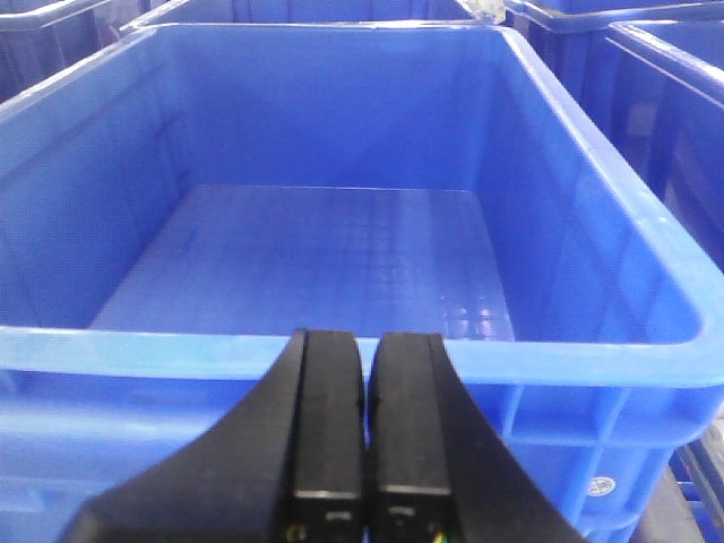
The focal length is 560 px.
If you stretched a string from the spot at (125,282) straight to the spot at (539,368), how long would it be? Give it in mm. 358 mm.
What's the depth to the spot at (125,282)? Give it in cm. 43.1 cm.
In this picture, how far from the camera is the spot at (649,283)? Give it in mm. 201 mm.
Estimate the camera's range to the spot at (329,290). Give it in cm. 42.8 cm.
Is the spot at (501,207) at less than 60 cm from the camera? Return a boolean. True
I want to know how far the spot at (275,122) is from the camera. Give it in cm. 53.5 cm.
